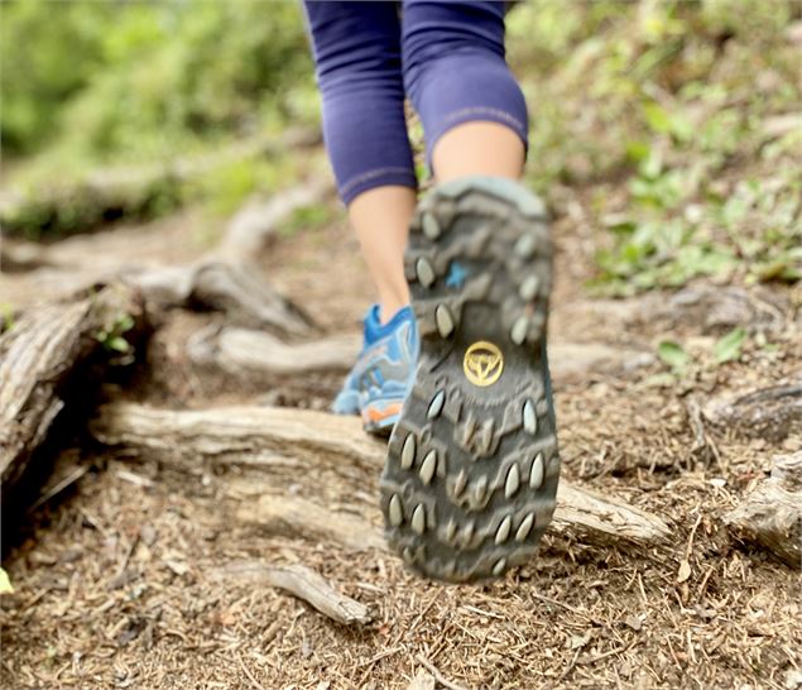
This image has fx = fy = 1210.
1. Give the 3D distance separating the twig at (x=299, y=588) and the fallen log at (x=334, y=454).
About 0.134 m
2. Which is the more distant of the lugged outsole and the twig at (x=299, y=588)?
The twig
3. What is the longest measurement of the lugged outsole?
About 0.265 m
